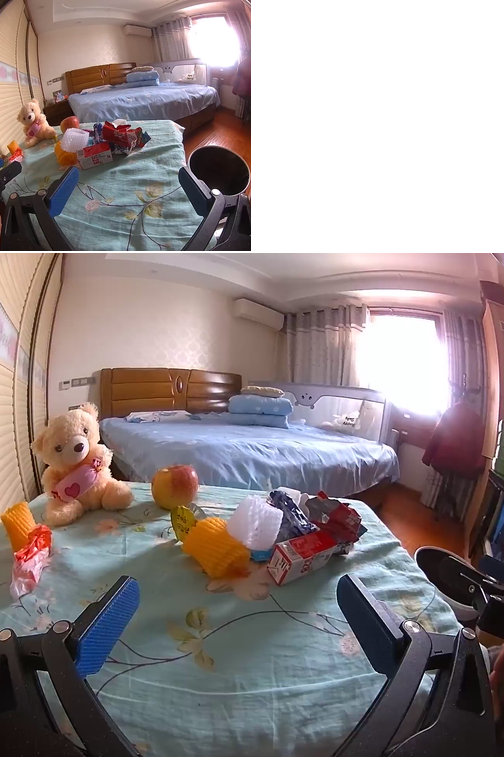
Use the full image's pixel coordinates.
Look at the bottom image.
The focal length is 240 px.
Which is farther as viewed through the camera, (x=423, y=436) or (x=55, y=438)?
(x=423, y=436)

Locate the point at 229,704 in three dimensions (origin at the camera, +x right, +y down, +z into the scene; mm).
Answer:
(-15, 157, 139)

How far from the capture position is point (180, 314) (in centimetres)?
205.1

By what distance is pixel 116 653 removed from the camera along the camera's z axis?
0.531ft

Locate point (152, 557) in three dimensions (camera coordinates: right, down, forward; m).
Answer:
(-0.136, 0.073, 0.304)

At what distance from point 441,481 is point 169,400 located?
117.25 inches

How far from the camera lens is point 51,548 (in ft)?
0.88

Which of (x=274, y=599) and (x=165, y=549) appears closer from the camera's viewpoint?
(x=274, y=599)

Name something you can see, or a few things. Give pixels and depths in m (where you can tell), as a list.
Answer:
- scrunched red-and-pink bag [31, 559]
- flowered cloth [209, 679]: 0.160 m

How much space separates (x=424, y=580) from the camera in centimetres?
28.3

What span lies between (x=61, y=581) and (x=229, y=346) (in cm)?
323.0

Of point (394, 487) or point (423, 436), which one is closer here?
point (423, 436)

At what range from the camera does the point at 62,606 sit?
0.19 metres

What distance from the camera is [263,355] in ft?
9.87

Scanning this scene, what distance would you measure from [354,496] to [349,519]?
1.02 m

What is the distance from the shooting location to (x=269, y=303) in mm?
2453

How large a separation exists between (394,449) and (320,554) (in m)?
2.39

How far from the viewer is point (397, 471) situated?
1.70 metres
